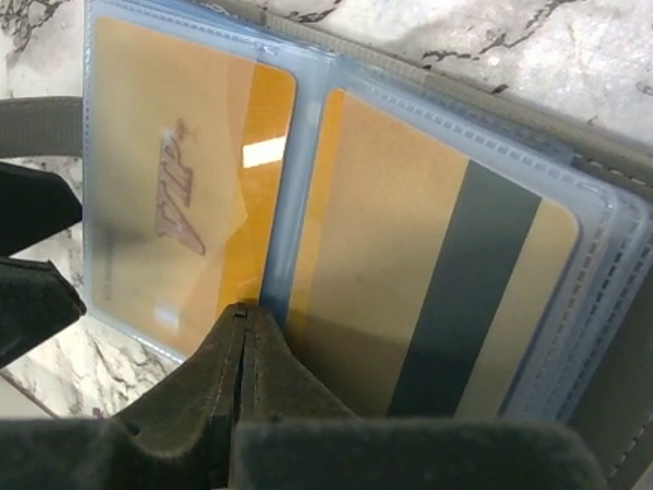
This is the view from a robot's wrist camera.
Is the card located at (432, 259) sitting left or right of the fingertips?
Right

